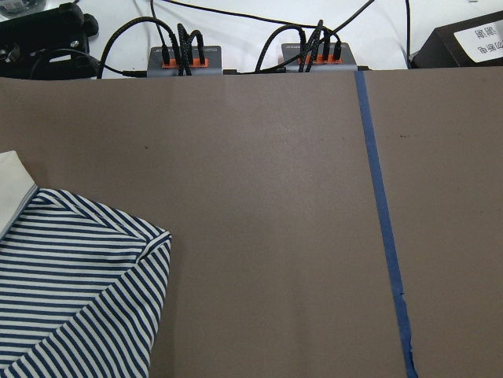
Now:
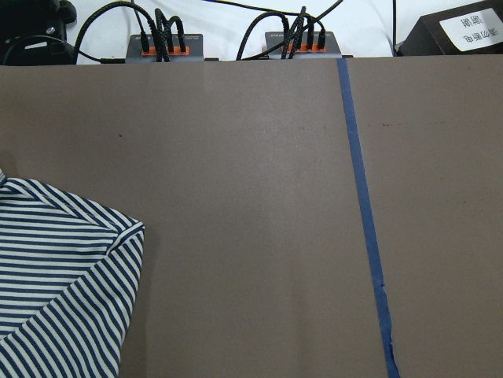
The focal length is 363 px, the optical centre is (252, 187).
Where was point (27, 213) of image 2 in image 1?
[60, 223]
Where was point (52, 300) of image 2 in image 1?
[84, 306]
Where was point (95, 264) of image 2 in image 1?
[125, 272]
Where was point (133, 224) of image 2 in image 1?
[160, 233]
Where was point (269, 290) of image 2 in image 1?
[292, 297]
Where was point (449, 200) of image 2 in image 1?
[466, 210]
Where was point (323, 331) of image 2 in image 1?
[344, 338]
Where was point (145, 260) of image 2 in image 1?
[172, 267]
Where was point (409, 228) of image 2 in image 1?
[427, 238]
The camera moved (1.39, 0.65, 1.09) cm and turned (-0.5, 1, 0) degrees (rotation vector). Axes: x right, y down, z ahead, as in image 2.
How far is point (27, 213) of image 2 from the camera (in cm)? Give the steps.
Same point in image 1: (60, 223)
Lens distortion: small
Without the rotation = (60, 223) rotated by (0.5, -1, 0) degrees = (52, 220)
Disparity in x = 52 − 27 = 25 px
Pixels from centre = 52 − 252 = -200 px
Depth = (focal length × move right − pixels from centre × move ahead) / disparity = (363 × 1.39 − (-200) × 1.09) / 25 = (504.57 − (-218)) / 25 = 722.57 / 25 = 28.9 cm
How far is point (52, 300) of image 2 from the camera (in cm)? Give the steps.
Same point in image 1: (84, 306)
Lens distortion: small
Without the rotation = (84, 306) rotated by (0.5, -1, 0) degrees = (77, 303)
Disparity in x = 77 − 52 = 25 px
Pixels from centre = 77 − 252 = -175 px
Depth = (focal length × move right − pixels from centre × move ahead) / disparity = (363 × 1.39 − (-175) × 1.09) / 25 = (504.57 − (-190.75)) / 25 = 695.32 / 25 = 27.8 cm
